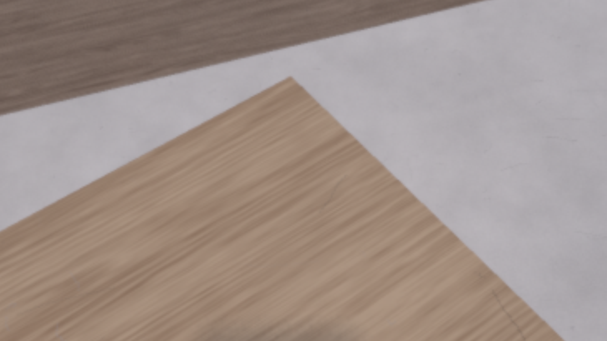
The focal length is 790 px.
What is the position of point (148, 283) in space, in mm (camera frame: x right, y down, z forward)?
(-60, 44, 314)

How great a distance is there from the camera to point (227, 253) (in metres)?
0.319

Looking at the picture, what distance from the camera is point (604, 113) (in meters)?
0.344

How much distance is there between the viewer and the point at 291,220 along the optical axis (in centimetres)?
32.6

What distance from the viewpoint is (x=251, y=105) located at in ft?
1.220

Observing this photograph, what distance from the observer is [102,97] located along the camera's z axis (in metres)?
0.388

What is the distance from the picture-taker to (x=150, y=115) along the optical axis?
0.376 meters

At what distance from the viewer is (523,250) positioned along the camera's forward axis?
0.304m

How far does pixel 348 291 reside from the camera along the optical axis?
0.301 meters

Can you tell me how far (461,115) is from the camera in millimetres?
353
